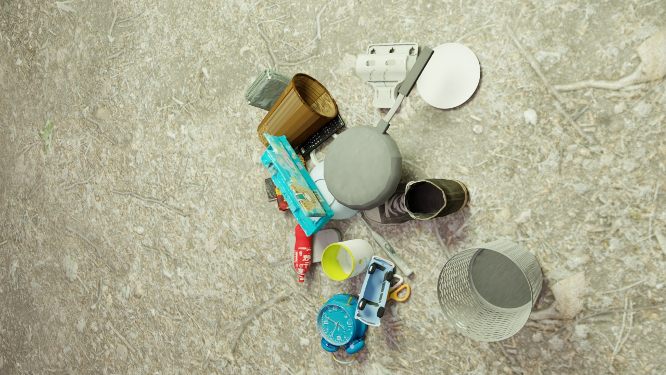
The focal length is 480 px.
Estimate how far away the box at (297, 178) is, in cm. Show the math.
Opposite edges: (264, 133), (322, 227)
Actual span ≈ 24.5 cm
Span in pixels = √((322 − 264)² + (227 − 133)²) = 110 px
Distance = focal length × actual span / span in pixels = 480 × 24.5 / 110 = 106.9 cm
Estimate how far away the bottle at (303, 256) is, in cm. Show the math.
Opposite edges: (299, 225), (299, 282)
Actual span ≈ 13.9 cm
Span in pixels = 282 − 225 = 57 px
Distance = focal length × actual span / span in pixels = 480 × 13.9 / 57 = 117.1 cm
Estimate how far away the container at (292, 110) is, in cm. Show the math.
Opposite edges: (314, 78), (266, 146)
Actual span ≈ 19.9 cm
Span in pixels = √((314 − 266)² + (146 − 78)²) = 83 px
Distance = focal length × actual span / span in pixels = 480 × 19.9 / 83 = 115.1 cm
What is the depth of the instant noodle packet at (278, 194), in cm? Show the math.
Opposite edges: (300, 155), (278, 209)
Actual span ≈ 14.5 cm
Span in pixels = √((300 − 278)² + (209 − 155)²) = 58 px
Distance = focal length × actual span / span in pixels = 480 × 14.5 / 58 = 120.0 cm
